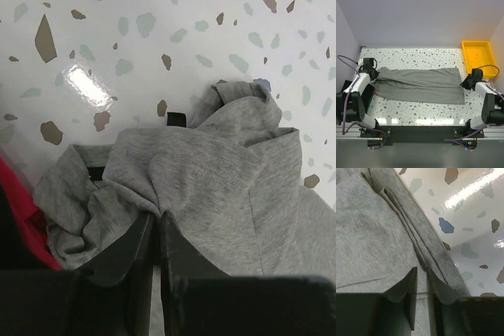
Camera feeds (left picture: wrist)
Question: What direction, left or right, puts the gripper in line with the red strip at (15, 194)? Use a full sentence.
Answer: Measured against the claw, the red strip at (15, 194) lies left.

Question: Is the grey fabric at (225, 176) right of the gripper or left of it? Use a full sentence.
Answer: Compared with the jaws, the grey fabric at (225, 176) is off to the right.

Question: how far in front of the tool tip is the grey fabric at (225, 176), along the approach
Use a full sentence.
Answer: Along the tool axis, the grey fabric at (225, 176) sits beyond the tool tip by 4.1 cm.

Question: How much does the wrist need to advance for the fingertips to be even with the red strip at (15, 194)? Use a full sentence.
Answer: Along the tool axis, the red strip at (15, 194) sits beyond the tool tip by 3.1 cm.

